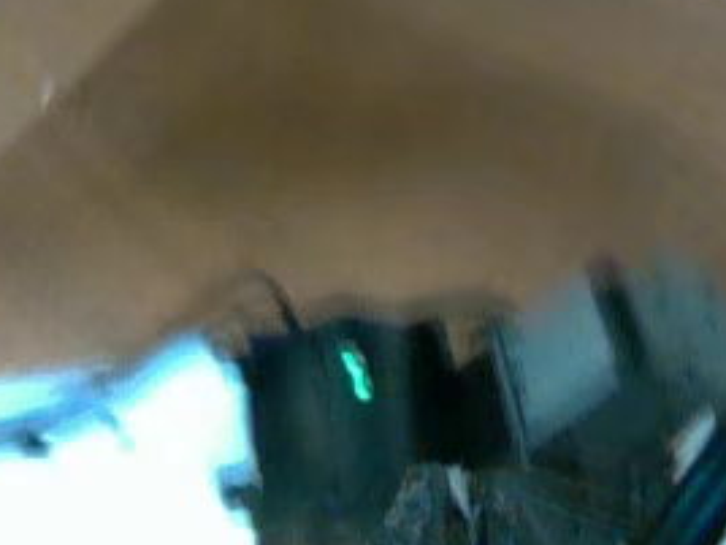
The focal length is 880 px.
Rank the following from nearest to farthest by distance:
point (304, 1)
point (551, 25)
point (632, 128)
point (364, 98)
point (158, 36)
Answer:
1. point (632, 128)
2. point (551, 25)
3. point (364, 98)
4. point (304, 1)
5. point (158, 36)

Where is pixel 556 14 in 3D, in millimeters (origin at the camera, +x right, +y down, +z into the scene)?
(171, -226, 744)

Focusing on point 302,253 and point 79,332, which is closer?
point 302,253

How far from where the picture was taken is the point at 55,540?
26.9 centimetres

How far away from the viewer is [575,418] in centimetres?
26.9

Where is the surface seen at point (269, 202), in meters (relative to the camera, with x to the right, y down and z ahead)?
(-0.080, -0.064, 0.794)

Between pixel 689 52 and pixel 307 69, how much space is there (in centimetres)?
37.1

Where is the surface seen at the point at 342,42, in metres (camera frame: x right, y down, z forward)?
(-0.018, -0.226, 0.856)

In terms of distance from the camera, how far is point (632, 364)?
0.850ft

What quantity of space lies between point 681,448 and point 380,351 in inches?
4.08

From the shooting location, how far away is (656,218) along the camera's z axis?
60.8 centimetres

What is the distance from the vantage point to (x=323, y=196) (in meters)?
0.766

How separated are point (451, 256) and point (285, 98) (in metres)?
0.274

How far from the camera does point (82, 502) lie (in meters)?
0.271

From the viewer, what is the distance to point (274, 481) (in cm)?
27.7

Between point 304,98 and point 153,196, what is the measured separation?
6.80 inches

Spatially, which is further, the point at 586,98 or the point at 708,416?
the point at 586,98

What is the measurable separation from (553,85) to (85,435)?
533 mm

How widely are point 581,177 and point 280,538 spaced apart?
453 millimetres

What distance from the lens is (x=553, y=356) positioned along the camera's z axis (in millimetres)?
282

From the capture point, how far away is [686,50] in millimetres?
663

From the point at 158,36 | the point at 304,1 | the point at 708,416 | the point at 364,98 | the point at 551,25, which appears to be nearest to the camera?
the point at 708,416

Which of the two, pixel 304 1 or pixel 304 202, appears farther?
pixel 304 1
